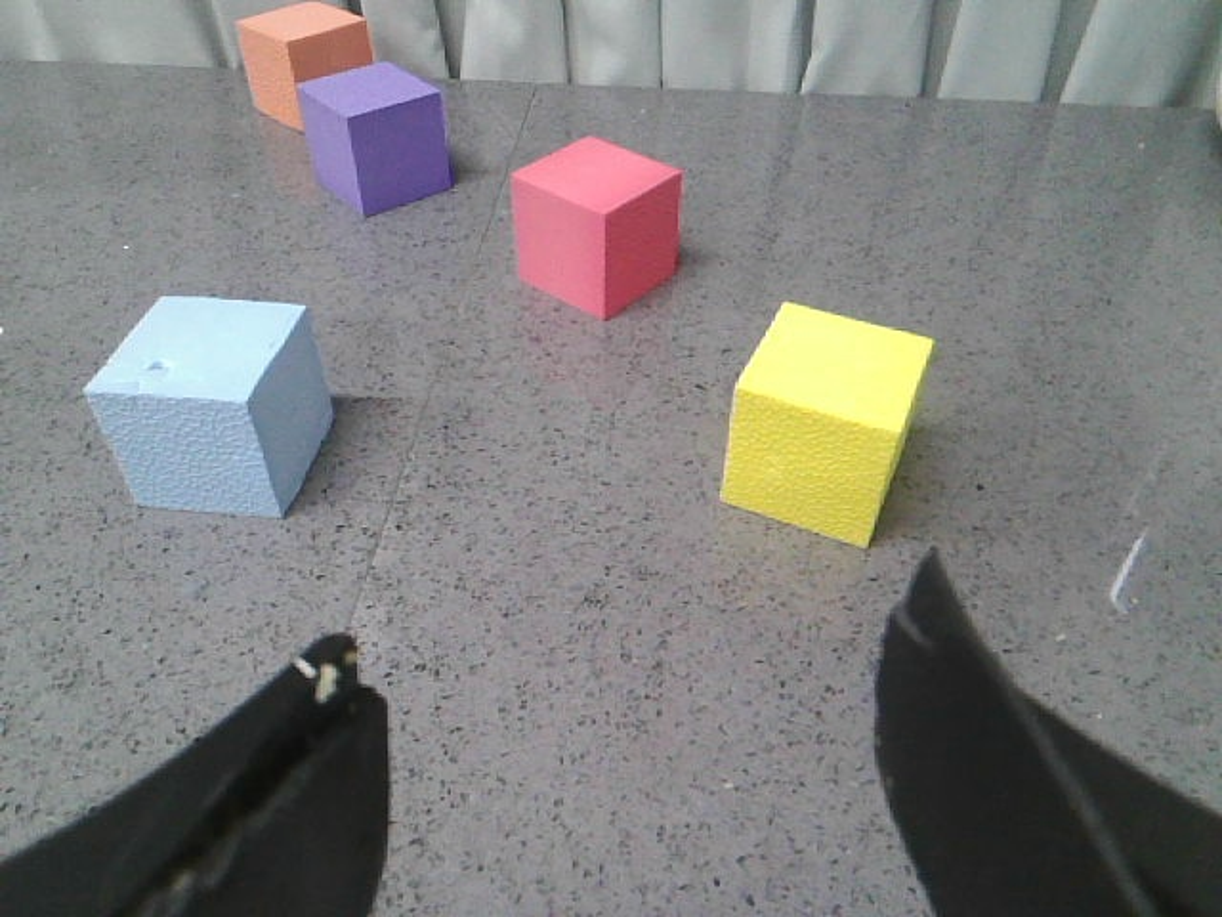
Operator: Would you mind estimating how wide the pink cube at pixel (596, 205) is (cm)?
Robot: Around 8.3 centimetres, I'd say.
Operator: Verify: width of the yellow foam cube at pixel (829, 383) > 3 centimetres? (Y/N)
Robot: Y.
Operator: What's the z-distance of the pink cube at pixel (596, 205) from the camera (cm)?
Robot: I'd estimate 44.0 centimetres.
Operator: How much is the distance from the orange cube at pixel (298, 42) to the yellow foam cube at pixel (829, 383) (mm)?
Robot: 437 millimetres
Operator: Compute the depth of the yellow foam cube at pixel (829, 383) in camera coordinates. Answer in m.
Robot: About 0.341 metres.
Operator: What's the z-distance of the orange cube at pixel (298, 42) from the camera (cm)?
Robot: Approximately 59.5 centimetres.
